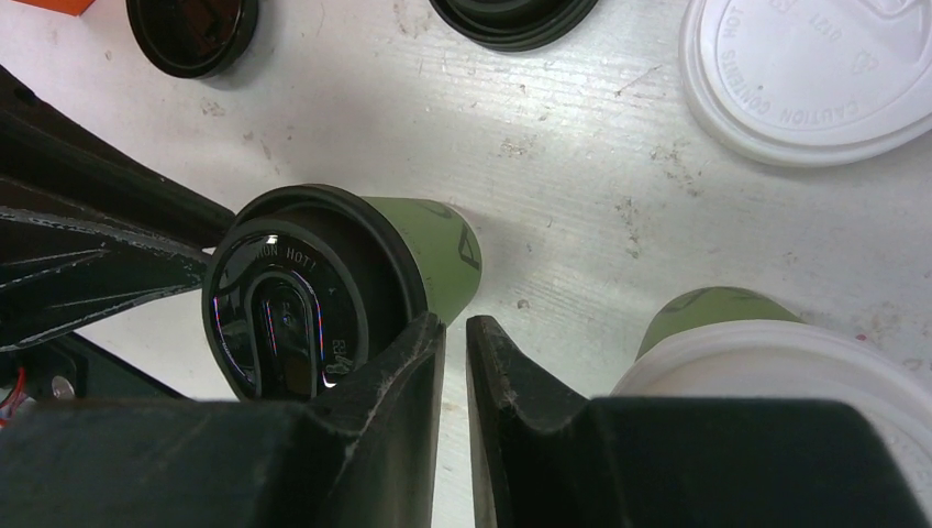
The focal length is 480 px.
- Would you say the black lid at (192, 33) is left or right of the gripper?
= left
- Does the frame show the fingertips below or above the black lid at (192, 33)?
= below
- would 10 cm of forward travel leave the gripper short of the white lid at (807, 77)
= no
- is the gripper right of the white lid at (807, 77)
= no
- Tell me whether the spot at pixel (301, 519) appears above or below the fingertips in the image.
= below
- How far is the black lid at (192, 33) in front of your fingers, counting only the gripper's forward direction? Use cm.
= 21.6
